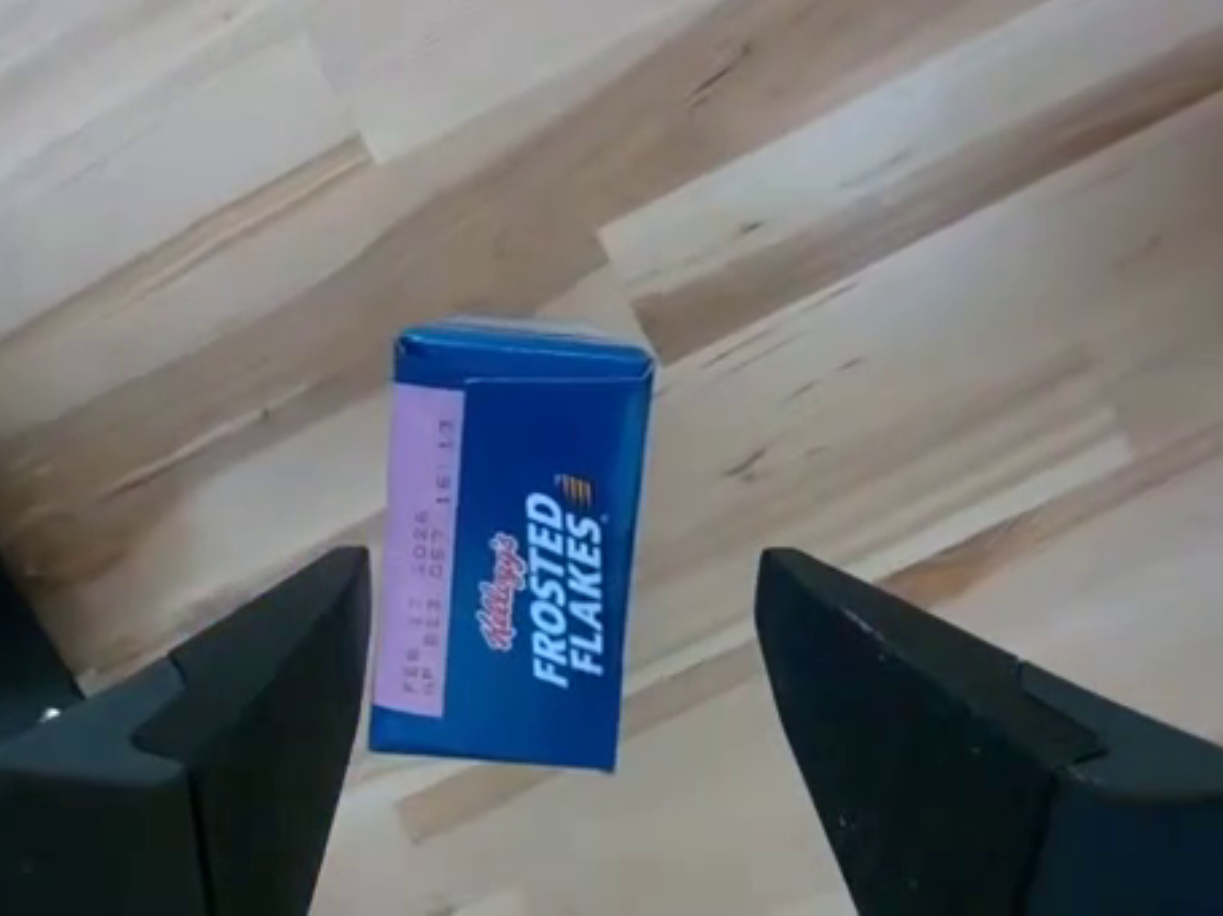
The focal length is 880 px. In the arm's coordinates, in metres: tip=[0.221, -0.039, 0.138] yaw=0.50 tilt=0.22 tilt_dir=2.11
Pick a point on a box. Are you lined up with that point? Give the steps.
Box: at (523, 400)
Spot straight below the gripper: (560, 528)
Gap right in the image ≈ -0.006 m
Gap up in the image ≈ 0.022 m
Image right, in the arm's axes = (cos(yaw), sin(yaw)) = (cos(0.50), sin(0.50)) = (0.878, 0.479)
Image up, in the arm's axes = (-sin(yaw), cos(yaw)) = (-0.479, 0.878)
Move = gap right × image right + gap up × image up = -0.006 × (0.878, 0.479) + 0.022 × (-0.479, 0.878) = (-0.016, 0.016) m
Target = tip + move = (0.221, -0.039) + (-0.016, 0.016) = (0.205, -0.023) m
Distance to move = √((-0.016)² + 0.016²) = 0.023 m
Lined up (within 0.02 m)? 0.023 ≥ 0.02, so no
